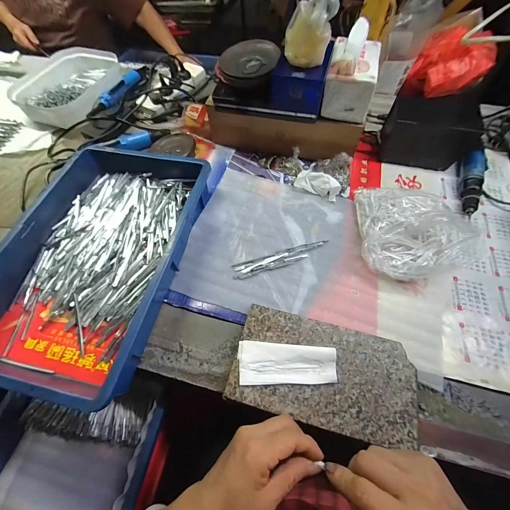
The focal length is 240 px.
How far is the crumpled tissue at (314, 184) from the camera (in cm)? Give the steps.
Edge pixels: (297, 175), (339, 192)
Actual size across the view ≈ 9.5 cm
Size in the image = sqrt((339 - 297)^2 + (192 - 175)^2) = 45 px
Depth = focal length * actual size / size in the image = 240 * 9.5 / 45 = 50.7 cm
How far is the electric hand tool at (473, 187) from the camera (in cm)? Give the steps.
Edge pixels: (483, 149), (468, 217)
Actual size across the view ≈ 14.2 cm
Size in the image = sqrt((483 - 468)^2 + (217 - 149)^2) = 70 px
Depth = focal length * actual size / size in the image = 240 * 14.2 / 70 = 48.7 cm
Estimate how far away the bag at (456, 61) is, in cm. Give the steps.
Edge pixels: (466, 27), (425, 97)
Actual size across the view ≈ 21.5 cm
Size in the image = sqrt((466 - 425)^2 + (97 - 27)^2) = 81 px
Depth = focal length * actual size / size in the image = 240 * 21.5 / 81 = 63.7 cm
